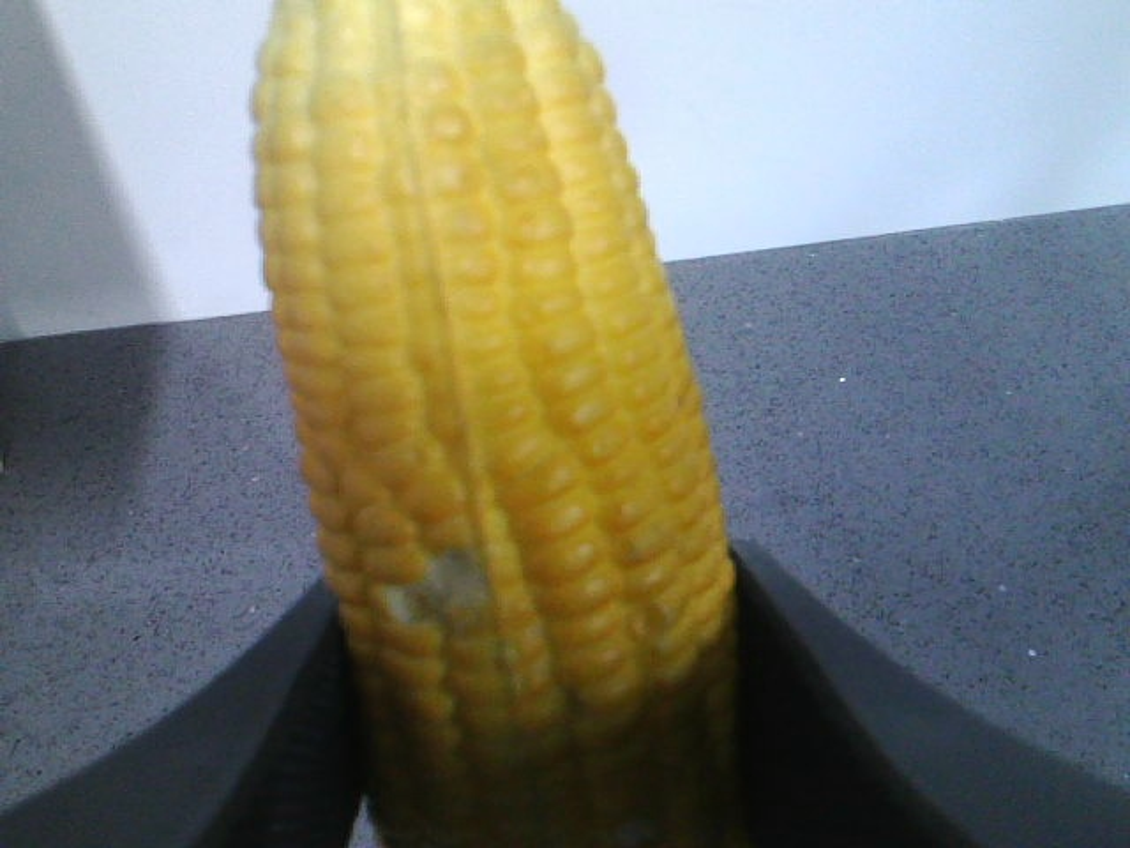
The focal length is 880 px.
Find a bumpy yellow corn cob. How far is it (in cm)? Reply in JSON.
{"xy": [495, 442], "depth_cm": 8.7}
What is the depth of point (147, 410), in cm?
56.6
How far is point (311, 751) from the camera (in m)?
0.088
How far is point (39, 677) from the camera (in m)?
0.457
